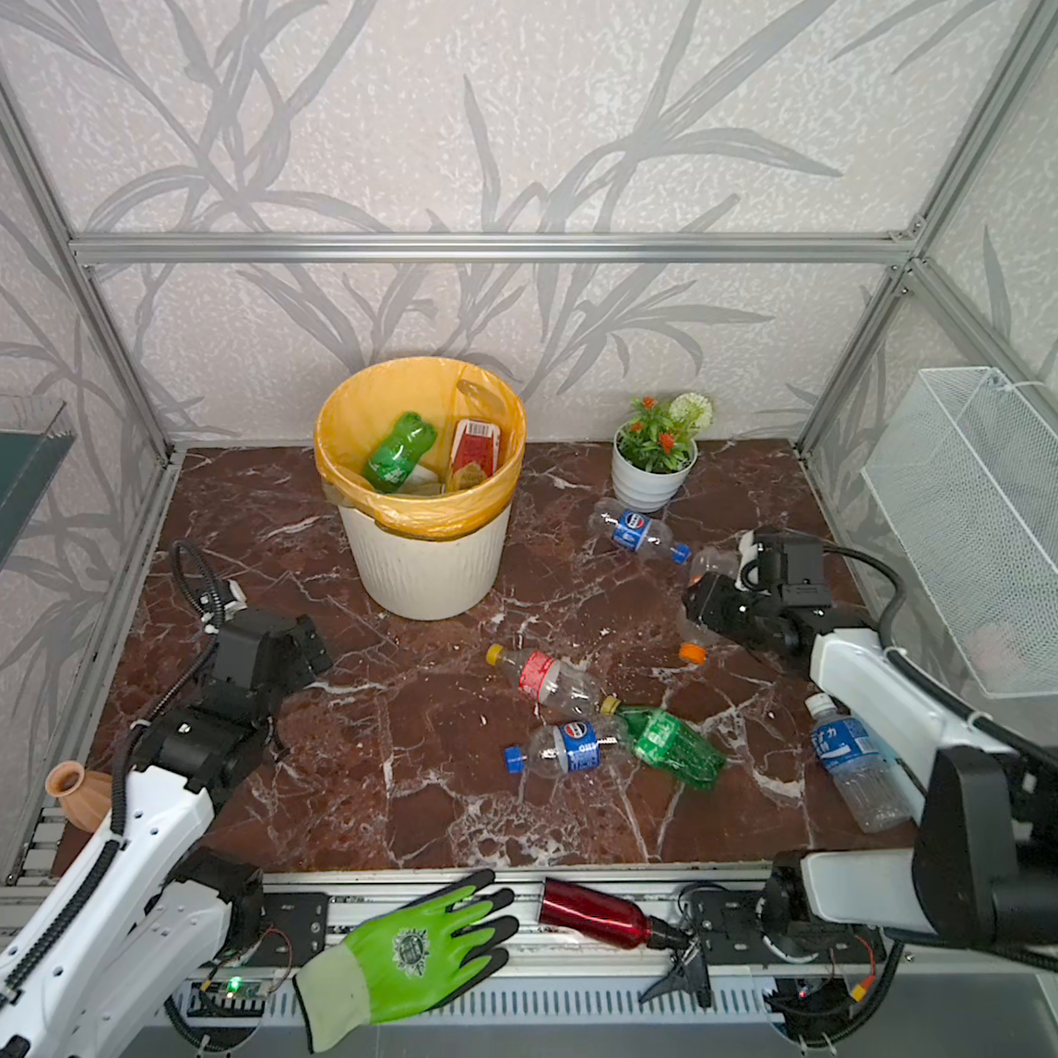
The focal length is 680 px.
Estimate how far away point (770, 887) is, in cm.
68.7
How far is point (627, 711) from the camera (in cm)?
91.0
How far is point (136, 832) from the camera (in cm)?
48.9
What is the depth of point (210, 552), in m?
1.081
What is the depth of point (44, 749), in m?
0.932
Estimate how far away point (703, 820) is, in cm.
83.1
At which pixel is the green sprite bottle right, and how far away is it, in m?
(671, 743), 0.867 m
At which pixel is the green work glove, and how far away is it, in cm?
(440, 940), 73.1 cm
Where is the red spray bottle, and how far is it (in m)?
(570, 908), 0.726 m
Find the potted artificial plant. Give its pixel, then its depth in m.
(655, 452), 1.036 m
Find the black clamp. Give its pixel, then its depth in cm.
(690, 973), 71.0 cm
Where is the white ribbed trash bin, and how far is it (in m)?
(408, 577), 0.904 m
